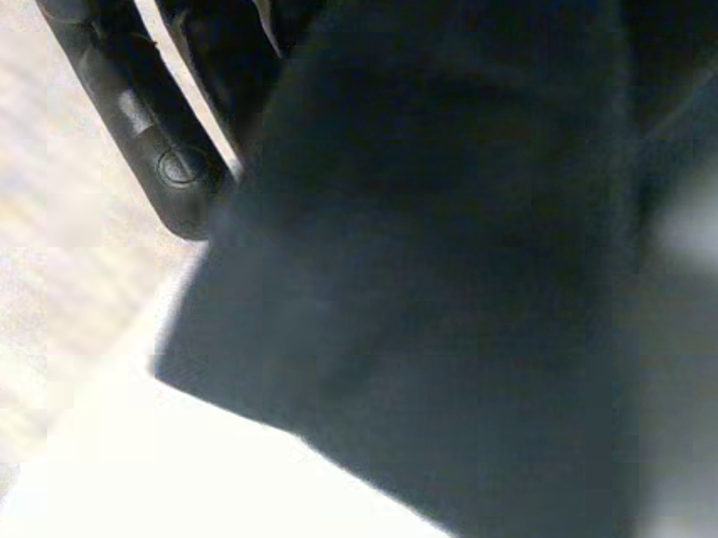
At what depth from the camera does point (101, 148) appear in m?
0.581

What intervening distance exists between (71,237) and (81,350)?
0.106 meters

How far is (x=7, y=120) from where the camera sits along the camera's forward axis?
552 mm

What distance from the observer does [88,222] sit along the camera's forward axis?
59.3 centimetres

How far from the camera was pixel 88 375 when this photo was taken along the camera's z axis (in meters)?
0.624

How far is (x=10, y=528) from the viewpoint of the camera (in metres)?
0.571

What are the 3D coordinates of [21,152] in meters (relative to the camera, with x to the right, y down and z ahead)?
(-0.289, -0.100, 0.561)

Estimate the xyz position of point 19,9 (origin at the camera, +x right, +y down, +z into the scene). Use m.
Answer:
(-0.281, -0.215, 0.534)

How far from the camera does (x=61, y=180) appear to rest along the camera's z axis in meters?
0.577

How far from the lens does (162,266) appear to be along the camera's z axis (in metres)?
0.623

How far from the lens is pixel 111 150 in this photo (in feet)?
1.920

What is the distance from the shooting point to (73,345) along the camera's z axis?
61.3cm

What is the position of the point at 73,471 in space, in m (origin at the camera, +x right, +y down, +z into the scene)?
(-0.223, 0.157, 0.527)
